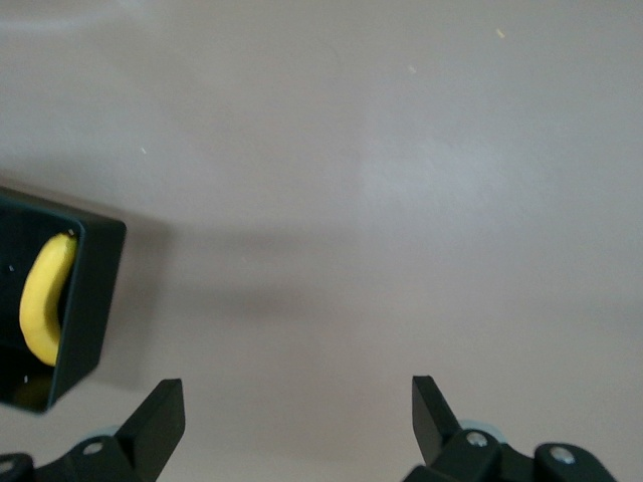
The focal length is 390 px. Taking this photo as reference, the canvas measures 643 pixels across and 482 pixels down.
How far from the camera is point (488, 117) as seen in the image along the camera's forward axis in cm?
48.0

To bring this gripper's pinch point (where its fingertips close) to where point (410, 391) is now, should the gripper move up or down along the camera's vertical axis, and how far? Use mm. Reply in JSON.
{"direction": "down", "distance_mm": 141}

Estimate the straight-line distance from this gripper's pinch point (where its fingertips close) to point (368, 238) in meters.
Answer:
0.36

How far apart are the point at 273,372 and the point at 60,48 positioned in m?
0.52

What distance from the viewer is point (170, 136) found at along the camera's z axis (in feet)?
1.68

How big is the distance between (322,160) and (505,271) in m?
0.28

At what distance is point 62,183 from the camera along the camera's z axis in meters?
0.53

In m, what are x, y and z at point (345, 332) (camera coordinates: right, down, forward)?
(0.028, 0.121, 0.522)

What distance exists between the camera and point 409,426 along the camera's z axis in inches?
20.79

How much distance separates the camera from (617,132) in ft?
1.54

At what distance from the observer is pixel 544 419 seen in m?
0.51

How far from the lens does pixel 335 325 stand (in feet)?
1.71

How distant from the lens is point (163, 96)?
1.664 feet

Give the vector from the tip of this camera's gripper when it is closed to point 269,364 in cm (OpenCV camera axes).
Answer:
(-6.4, 10.7, 37.1)

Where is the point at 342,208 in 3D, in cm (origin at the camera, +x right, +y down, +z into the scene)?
(2.3, -4.4, 50.5)

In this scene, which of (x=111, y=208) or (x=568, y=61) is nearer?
(x=568, y=61)

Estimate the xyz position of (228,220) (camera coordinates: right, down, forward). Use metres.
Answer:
(-0.127, -0.030, 0.518)

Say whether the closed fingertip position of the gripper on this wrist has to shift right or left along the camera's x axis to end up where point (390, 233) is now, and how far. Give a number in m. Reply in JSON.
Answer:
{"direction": "right", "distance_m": 0.097}

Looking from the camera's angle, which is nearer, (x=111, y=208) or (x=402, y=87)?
(x=402, y=87)

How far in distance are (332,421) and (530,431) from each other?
0.27m

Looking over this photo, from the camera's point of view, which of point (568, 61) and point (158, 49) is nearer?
point (568, 61)

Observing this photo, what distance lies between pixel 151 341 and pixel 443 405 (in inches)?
20.21

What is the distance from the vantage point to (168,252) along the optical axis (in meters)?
0.53

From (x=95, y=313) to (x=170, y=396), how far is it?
1.454 ft

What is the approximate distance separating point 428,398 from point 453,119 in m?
0.43
